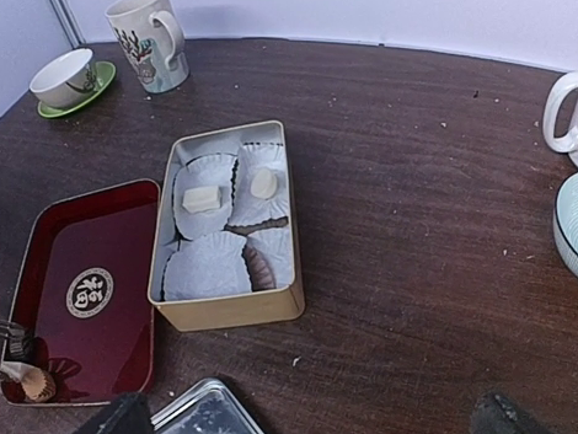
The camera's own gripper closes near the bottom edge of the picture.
[INFO] TCP to the red tray at pixel (81, 299) along tool axis: 223 millimetres.
[INFO] side shift to align with the red tray at pixel (81, 299): Left by 215 millimetres.
